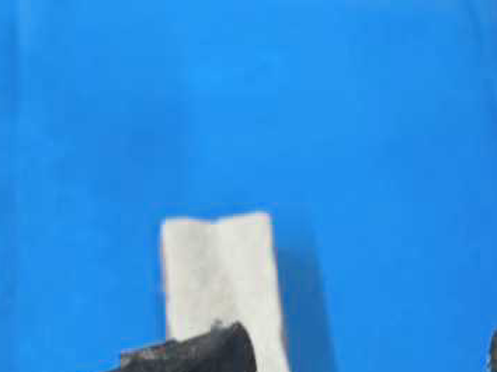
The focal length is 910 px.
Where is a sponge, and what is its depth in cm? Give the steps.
Pixel: (219, 271)
Edge pixels: (167, 328), (281, 313)
Size in the image = √((281 - 167)² + (328 - 313)²) = 115 px
Actual size ≈ 5.4 cm
Depth = focal length × actual size / size in the image = 910 × 5.4 / 115 = 42.7 cm
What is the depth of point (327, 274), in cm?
47.9
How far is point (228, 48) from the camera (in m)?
0.56
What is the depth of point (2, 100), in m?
0.52
